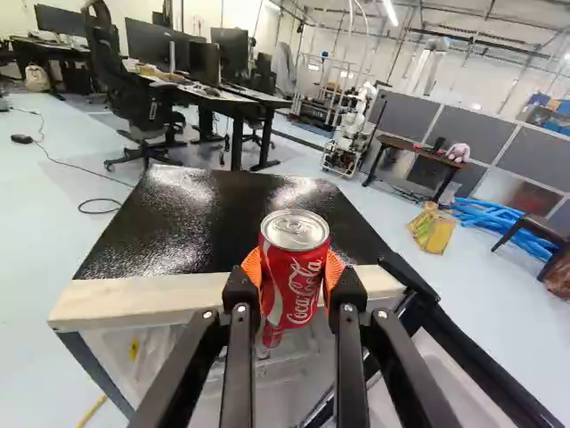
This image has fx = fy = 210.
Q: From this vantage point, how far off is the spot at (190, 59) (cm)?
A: 220
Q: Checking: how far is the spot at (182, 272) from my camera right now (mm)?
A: 267
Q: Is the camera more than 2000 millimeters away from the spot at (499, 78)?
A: Yes.
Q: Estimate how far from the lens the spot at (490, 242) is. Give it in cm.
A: 237
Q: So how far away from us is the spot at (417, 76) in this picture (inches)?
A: 124
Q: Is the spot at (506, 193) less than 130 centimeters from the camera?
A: No.
